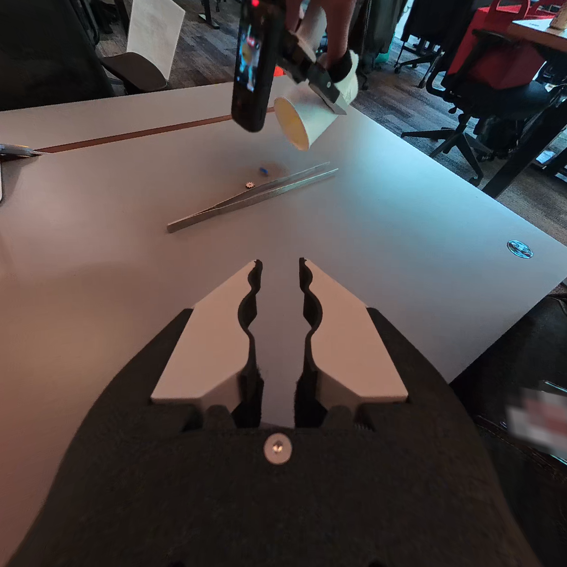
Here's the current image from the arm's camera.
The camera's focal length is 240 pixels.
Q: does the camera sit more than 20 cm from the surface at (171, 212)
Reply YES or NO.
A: YES
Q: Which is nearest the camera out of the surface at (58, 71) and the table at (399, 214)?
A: It looks like the table at (399, 214) is nearer.
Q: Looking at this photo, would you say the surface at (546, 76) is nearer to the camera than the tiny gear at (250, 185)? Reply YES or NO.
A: NO
